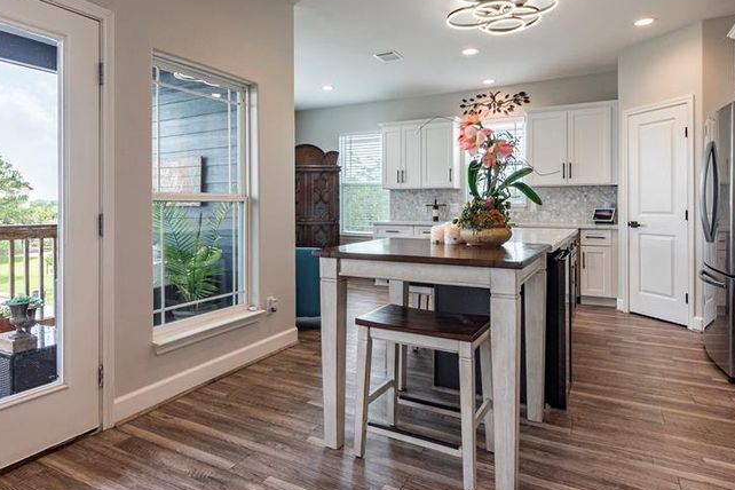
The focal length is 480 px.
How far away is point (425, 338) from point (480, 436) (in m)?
0.77

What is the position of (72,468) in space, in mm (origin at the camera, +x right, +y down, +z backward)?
(-1256, 948, -2006)

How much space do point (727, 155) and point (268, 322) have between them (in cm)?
325

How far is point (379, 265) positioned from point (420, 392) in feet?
3.93

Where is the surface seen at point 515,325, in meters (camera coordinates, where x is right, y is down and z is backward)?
(0.54, 0.29, -1.88)

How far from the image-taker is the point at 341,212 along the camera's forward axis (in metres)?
7.89

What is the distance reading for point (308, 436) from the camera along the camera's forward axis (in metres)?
2.36

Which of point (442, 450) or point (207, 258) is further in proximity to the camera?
point (207, 258)

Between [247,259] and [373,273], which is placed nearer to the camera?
[373,273]

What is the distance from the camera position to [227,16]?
3056 millimetres

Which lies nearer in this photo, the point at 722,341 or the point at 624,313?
the point at 722,341

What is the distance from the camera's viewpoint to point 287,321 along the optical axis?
3.81 metres

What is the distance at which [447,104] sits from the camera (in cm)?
703

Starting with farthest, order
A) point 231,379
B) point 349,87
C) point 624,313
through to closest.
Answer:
point 349,87 → point 624,313 → point 231,379

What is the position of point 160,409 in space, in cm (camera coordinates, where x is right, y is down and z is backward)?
(-114, 90, -262)

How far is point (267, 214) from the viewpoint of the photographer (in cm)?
351

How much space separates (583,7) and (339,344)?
353 cm

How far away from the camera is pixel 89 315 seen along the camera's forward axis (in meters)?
2.26

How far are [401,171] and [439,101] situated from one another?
1.18m

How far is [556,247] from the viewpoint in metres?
2.65

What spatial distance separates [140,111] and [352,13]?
2233mm

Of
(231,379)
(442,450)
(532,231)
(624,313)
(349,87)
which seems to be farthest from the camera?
(349,87)

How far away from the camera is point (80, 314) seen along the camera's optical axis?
2.22 meters
